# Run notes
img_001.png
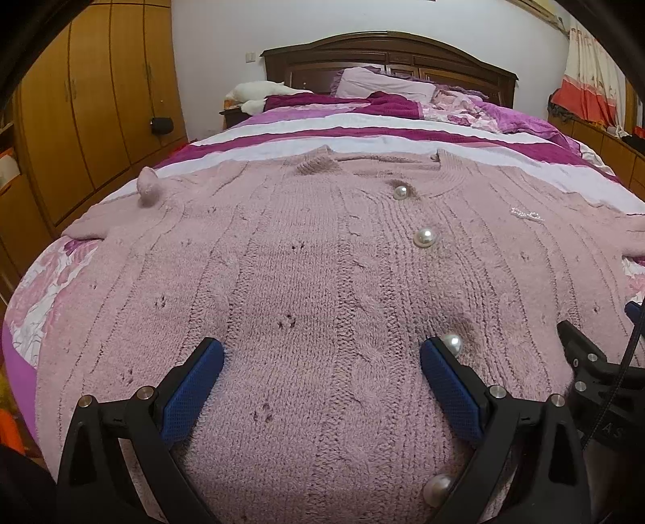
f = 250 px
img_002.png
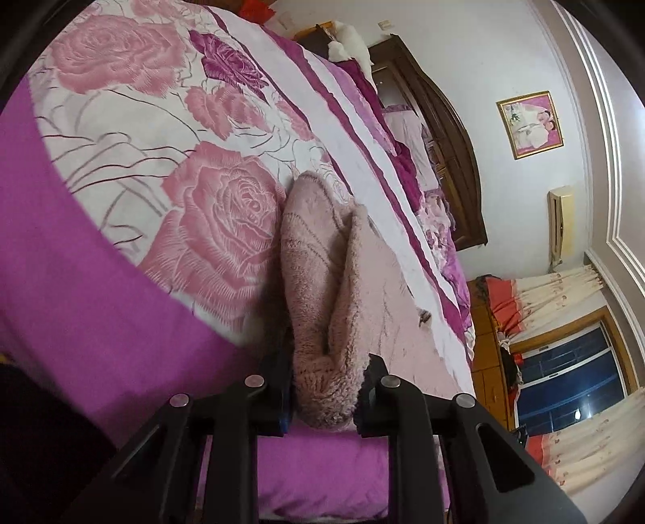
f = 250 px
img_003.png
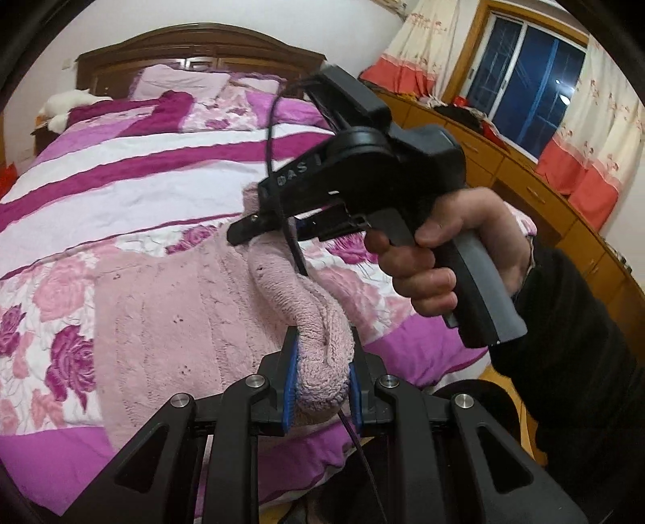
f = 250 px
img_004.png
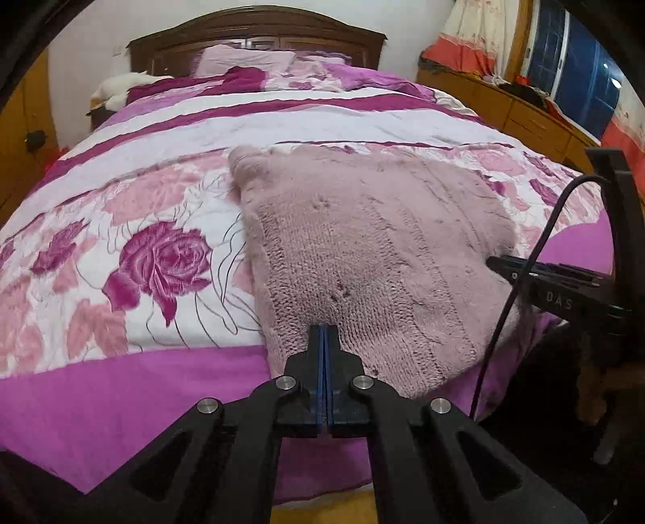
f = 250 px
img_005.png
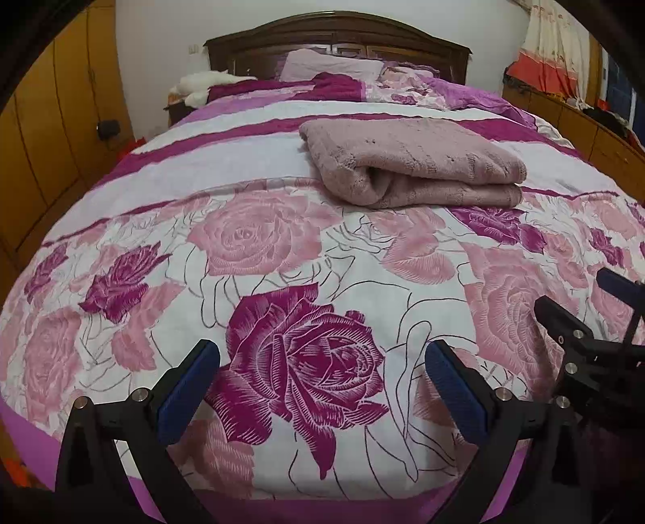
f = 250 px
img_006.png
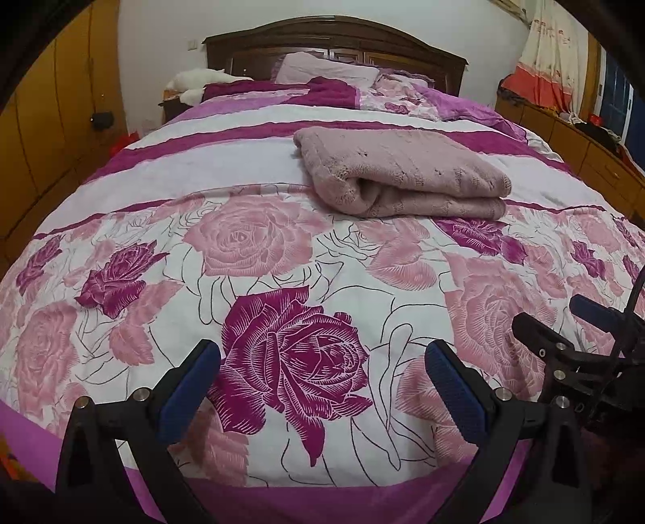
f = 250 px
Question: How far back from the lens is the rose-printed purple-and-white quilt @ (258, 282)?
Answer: Approximately 16.1 cm.

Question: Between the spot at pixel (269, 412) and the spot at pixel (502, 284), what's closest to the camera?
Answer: The spot at pixel (269, 412) is in front.

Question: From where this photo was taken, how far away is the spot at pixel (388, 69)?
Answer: 129.8 cm, roughly.

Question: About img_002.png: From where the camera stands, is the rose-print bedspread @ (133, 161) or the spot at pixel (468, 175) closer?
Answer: The rose-print bedspread @ (133, 161) is closer to the camera.

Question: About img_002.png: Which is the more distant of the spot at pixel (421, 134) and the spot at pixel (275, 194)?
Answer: The spot at pixel (421, 134) is the more distant one.

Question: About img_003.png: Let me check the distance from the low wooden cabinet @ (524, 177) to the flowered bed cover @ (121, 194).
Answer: That's roughly 181.5 cm.

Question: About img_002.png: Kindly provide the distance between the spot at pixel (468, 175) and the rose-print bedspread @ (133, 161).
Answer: Best guess: 228.9 cm.

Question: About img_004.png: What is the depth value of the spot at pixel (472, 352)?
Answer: Around 12.1 cm.

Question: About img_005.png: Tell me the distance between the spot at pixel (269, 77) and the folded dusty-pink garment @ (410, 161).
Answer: My estimate is 176.6 cm.

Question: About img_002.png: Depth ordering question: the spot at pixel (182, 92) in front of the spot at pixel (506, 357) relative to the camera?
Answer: yes

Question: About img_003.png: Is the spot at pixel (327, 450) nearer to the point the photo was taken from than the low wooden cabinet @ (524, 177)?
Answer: yes

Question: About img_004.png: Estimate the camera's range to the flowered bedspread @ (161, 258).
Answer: That's 15.9 cm.

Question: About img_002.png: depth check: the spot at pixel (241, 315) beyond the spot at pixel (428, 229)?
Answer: no

